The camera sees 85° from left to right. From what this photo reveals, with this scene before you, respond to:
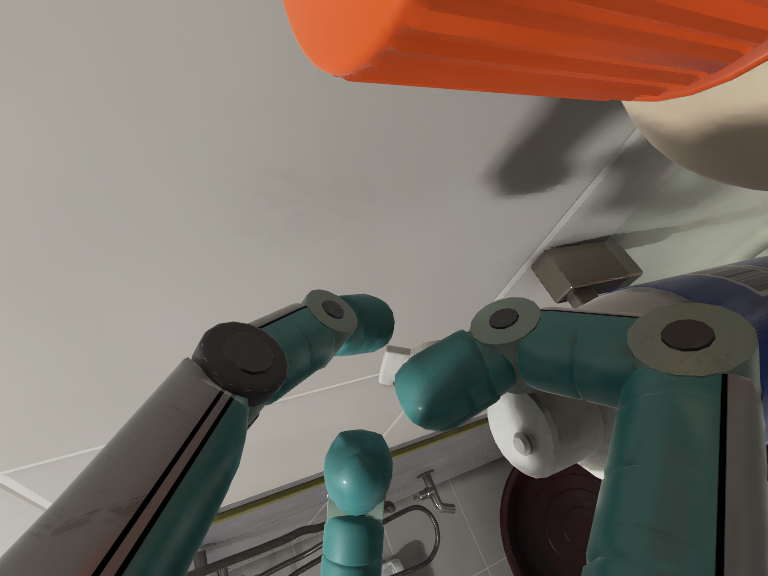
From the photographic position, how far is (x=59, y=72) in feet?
0.295

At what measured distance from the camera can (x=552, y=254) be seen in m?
0.251

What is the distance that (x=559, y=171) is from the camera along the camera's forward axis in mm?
192

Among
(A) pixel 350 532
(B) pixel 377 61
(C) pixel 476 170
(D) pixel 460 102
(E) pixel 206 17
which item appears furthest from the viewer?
(C) pixel 476 170

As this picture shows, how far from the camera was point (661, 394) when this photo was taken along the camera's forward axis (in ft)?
0.202

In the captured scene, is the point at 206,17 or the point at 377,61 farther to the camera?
the point at 206,17

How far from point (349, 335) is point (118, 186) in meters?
0.077

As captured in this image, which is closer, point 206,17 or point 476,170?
point 206,17

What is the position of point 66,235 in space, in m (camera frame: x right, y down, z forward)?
(-0.094, -0.015, 0.123)

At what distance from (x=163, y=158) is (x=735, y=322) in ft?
0.437

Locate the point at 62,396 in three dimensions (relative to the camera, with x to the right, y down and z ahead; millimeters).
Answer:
(-146, 49, 188)

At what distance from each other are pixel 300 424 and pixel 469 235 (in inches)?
9.15

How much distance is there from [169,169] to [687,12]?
0.120 m

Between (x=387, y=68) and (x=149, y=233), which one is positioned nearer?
(x=387, y=68)

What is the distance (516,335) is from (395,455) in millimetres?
584

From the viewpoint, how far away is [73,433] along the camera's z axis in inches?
8.63

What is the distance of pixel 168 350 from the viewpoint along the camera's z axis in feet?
0.624

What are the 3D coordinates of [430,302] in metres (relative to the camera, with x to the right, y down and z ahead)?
(0.028, 0.009, 0.254)

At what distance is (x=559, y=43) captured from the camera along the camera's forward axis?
34 millimetres

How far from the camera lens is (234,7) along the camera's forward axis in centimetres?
9.2

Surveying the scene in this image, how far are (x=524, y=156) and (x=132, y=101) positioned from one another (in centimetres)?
14.0

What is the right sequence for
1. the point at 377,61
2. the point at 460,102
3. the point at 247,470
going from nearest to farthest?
1. the point at 377,61
2. the point at 460,102
3. the point at 247,470

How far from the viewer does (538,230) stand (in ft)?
0.757
